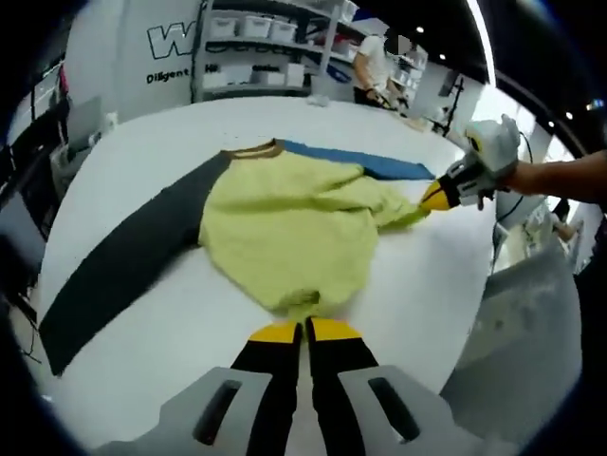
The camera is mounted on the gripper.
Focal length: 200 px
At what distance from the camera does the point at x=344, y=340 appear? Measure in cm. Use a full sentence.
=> Relative to the camera, the point at x=344, y=340 sits at a depth of 8.2 cm.
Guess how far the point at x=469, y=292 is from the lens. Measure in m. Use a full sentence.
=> The point at x=469, y=292 lies at roughly 0.221 m from the camera.
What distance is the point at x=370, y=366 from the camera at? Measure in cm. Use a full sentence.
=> The range from the camera to the point at x=370, y=366 is 6.1 cm.
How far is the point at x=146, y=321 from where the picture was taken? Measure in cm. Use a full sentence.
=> The point at x=146, y=321 appears at a camera distance of 12.8 cm.
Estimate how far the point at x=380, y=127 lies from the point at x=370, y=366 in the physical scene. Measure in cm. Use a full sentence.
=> The point at x=370, y=366 and the point at x=380, y=127 sit about 96.7 cm from each other.
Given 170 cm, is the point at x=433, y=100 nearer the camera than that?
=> No
